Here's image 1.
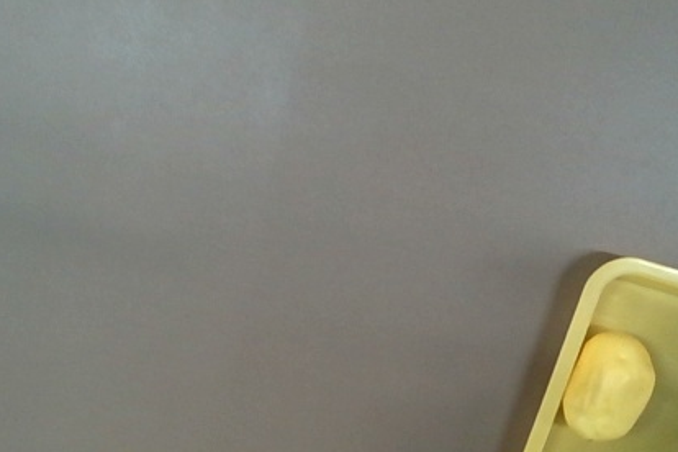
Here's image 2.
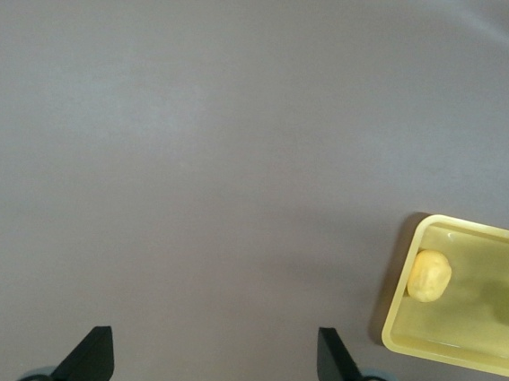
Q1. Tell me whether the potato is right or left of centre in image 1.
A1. Right

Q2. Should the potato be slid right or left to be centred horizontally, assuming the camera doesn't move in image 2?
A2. Left

